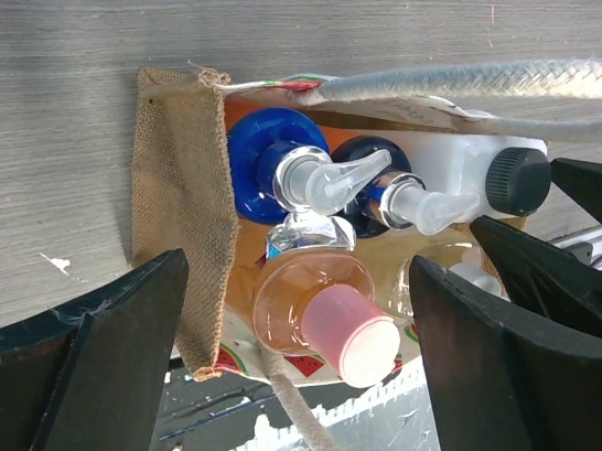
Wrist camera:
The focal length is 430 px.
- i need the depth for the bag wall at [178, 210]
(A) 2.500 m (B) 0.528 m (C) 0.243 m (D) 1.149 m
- C
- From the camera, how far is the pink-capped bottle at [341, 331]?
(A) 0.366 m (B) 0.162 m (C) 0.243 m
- B
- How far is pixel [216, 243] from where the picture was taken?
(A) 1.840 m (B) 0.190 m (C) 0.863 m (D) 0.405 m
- B
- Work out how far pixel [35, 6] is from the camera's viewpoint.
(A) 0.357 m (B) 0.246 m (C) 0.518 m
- B
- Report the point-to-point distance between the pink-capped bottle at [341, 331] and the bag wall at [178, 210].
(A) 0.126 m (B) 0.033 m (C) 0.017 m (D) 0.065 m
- A
